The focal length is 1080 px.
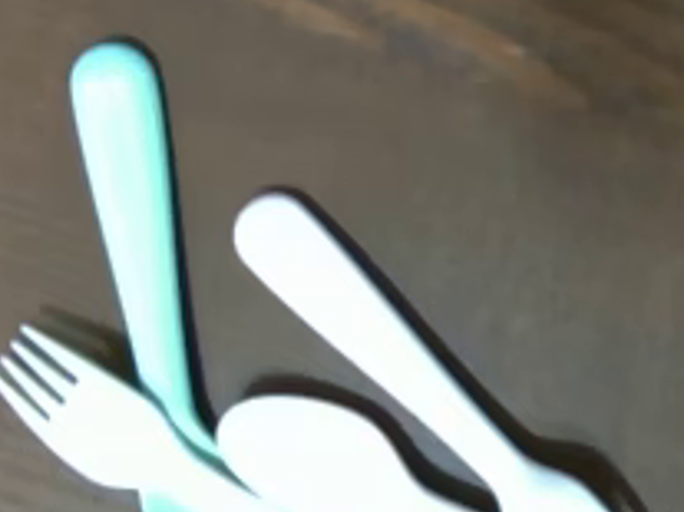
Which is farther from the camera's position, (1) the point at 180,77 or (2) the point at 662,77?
(1) the point at 180,77

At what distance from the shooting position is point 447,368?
0.991ft

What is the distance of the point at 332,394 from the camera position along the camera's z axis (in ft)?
1.01

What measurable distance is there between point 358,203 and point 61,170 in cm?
8.3

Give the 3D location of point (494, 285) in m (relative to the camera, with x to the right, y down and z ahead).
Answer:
(0.043, 0.008, 0.301)

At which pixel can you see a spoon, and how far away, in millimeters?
(338, 480), 297 millimeters

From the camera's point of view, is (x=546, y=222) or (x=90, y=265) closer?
(x=546, y=222)

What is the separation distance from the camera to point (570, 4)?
300 millimetres

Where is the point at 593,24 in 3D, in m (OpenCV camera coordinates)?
(0.070, -0.065, 0.299)

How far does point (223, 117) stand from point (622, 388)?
13.5cm

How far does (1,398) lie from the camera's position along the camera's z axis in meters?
0.33

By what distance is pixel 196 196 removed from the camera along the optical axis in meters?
0.32

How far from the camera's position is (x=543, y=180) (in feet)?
0.98

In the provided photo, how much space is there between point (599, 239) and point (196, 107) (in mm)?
118

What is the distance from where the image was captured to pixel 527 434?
29.8 centimetres

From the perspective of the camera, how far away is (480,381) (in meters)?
0.30

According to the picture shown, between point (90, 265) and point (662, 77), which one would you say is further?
point (90, 265)

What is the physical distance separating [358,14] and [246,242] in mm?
70
